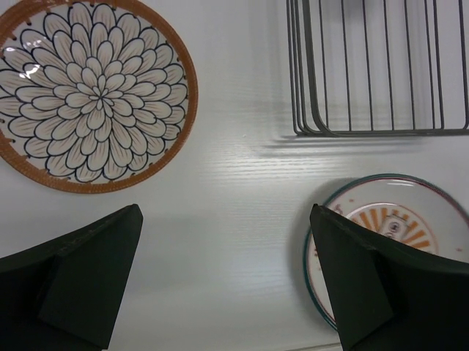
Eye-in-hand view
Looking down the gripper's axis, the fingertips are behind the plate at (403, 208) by 12.5 cm.
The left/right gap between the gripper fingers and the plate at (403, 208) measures 22.6 cm to the right.
